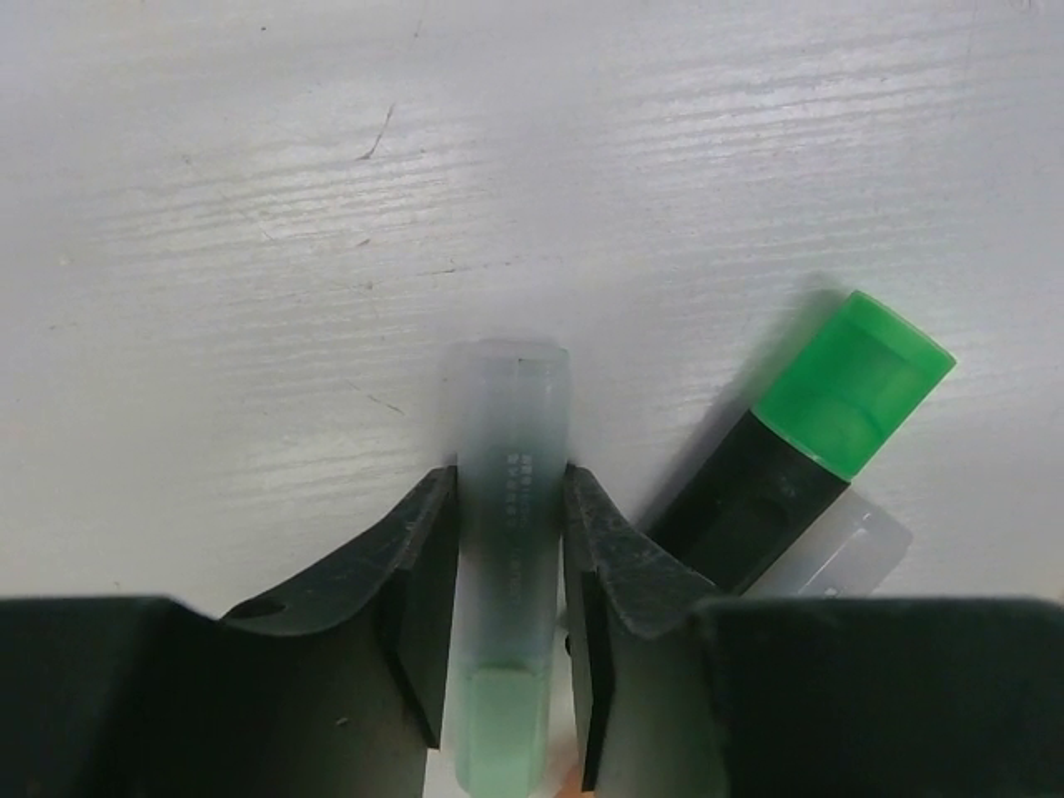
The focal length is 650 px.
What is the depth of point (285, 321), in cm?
13.7
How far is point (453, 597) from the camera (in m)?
0.129
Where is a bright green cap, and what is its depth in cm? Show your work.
Pixel: (852, 383)
Endpoints: (795, 448), (909, 323)
Size in the image = √((909 − 795)² + (448 − 323)²) = 169 px
Physical size ≈ 3.2 cm
Depth = focal length × physical size / size in the image = 650 × 3.2 / 169 = 12.3 cm
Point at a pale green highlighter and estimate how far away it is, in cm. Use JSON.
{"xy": [512, 408], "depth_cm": 13.6}
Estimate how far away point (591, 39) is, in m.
0.120
